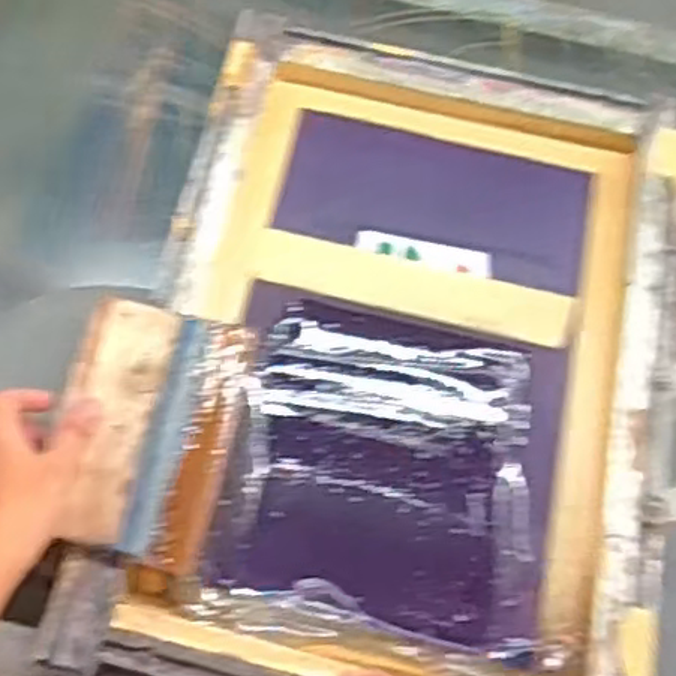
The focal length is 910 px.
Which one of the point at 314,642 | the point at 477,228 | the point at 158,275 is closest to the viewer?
the point at 314,642

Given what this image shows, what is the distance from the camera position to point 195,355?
2.163ft

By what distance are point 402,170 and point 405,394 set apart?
20.2 centimetres

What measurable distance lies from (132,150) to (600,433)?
1.426ft

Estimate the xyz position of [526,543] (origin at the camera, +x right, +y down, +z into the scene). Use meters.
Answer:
(0.133, 0.147, 0.684)

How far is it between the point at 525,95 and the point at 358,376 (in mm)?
284

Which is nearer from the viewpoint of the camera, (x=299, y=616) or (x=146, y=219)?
(x=299, y=616)

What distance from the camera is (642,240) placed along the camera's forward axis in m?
0.764

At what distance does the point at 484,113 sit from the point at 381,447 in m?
0.293

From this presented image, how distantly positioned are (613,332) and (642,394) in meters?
0.053

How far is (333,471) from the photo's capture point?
0.687 meters

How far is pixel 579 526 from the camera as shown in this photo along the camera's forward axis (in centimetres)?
69.0

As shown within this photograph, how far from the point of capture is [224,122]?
0.744 metres

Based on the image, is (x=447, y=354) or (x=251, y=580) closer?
(x=251, y=580)

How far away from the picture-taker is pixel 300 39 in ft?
2.582

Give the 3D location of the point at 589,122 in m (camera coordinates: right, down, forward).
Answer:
(0.211, -0.185, 0.803)

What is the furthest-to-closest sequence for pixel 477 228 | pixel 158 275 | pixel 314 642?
1. pixel 477 228
2. pixel 158 275
3. pixel 314 642

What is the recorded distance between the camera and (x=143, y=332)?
2.172ft

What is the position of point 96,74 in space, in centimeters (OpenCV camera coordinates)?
(-21.1, -23.2, 76.8)

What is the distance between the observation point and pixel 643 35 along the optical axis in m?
0.901

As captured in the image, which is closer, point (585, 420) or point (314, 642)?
point (314, 642)

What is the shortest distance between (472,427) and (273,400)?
0.152 metres

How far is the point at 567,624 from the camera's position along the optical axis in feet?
2.169
